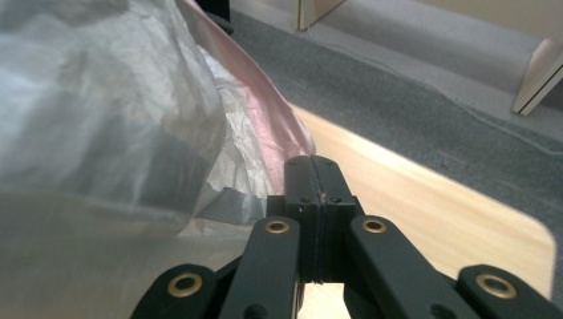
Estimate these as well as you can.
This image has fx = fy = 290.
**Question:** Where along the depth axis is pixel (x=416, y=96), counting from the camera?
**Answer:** about 4.4 ft

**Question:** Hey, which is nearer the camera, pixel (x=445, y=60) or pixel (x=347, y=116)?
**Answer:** pixel (x=347, y=116)

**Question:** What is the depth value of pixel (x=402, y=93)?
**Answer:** about 4.5 ft

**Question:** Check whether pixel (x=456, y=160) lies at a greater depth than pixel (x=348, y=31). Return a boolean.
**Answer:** false

